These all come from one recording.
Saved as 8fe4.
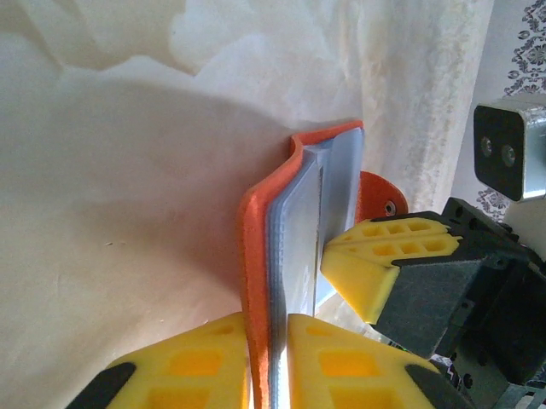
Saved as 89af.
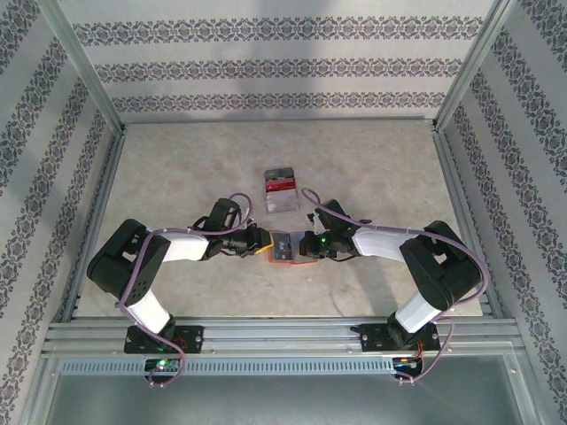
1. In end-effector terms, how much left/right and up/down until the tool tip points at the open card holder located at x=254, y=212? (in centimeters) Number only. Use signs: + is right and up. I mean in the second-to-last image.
(-0.4, 3.9)
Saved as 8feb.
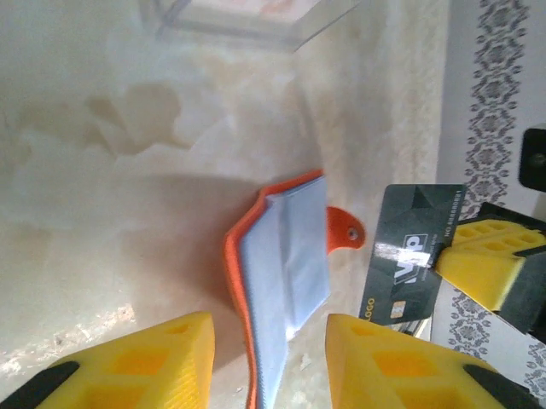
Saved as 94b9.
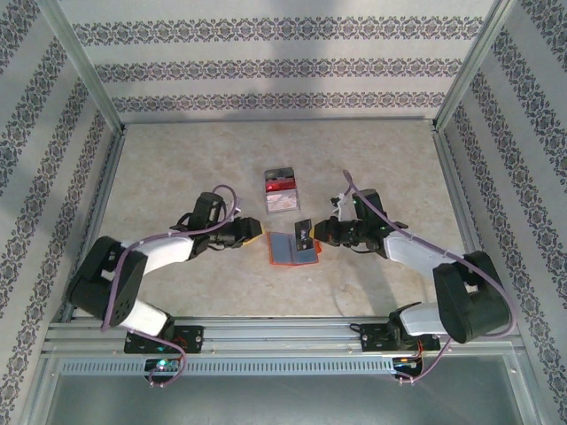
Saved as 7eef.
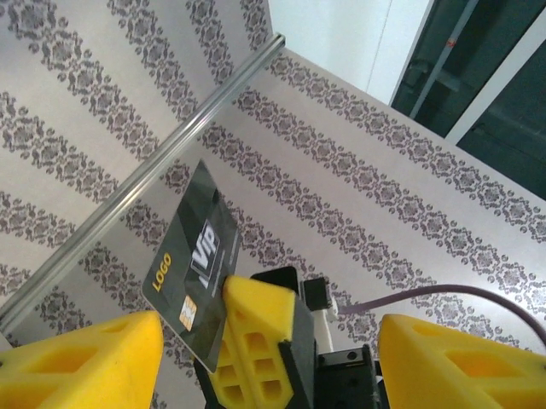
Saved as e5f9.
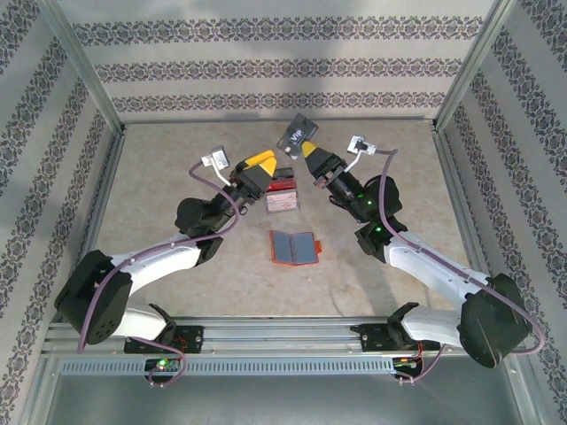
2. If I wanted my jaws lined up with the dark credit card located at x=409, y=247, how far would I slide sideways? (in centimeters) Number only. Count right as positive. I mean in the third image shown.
7.5
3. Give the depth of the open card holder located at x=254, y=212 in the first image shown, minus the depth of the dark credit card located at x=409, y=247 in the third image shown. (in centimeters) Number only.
-10.7
